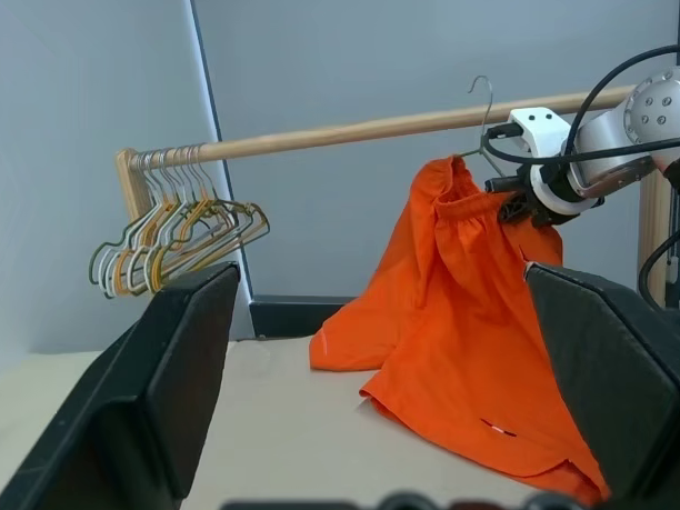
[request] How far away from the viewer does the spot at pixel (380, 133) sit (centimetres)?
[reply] 60.8 cm
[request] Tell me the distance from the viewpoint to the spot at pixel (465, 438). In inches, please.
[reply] 16.5 in
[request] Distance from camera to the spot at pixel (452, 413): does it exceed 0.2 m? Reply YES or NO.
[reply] YES
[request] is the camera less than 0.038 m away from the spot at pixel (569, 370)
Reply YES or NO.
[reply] NO
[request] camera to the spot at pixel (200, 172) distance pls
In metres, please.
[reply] 0.668 m
